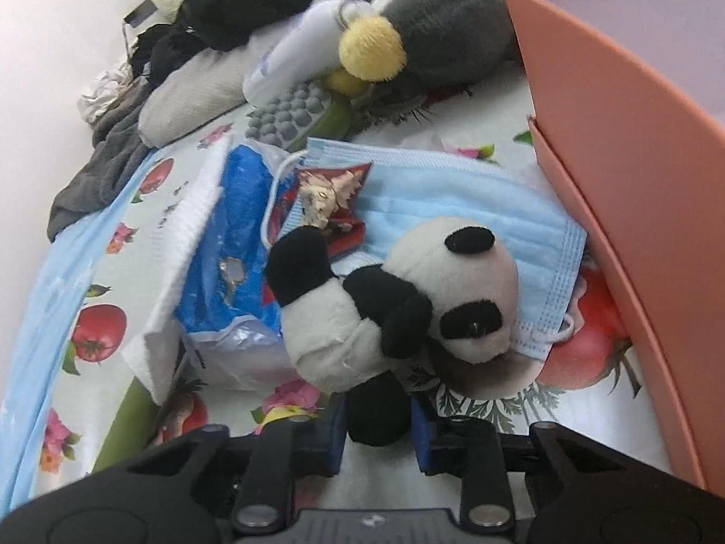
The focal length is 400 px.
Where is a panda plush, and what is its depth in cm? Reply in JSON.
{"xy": [447, 286], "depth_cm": 14.3}
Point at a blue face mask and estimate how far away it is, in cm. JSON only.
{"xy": [408, 187], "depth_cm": 21.8}
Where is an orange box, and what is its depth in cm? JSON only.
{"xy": [662, 89], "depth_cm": 6.4}
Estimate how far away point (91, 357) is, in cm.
31.0
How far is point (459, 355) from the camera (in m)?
0.158
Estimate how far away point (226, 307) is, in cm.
20.7
